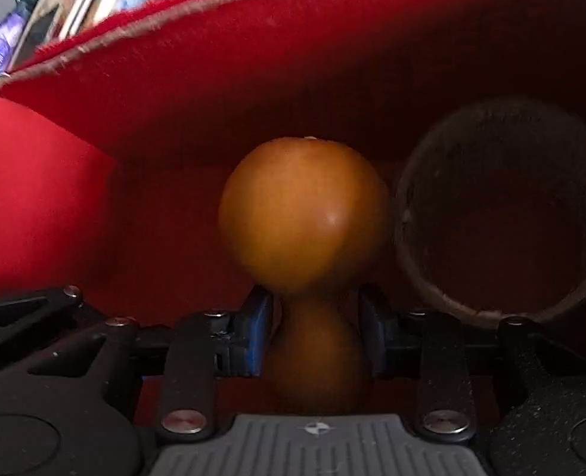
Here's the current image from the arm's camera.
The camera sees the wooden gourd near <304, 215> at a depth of 4 inches.
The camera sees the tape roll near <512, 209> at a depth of 7 inches.
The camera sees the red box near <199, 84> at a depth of 7 inches.
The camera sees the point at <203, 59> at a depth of 6 inches.
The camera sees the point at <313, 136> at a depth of 8 inches.
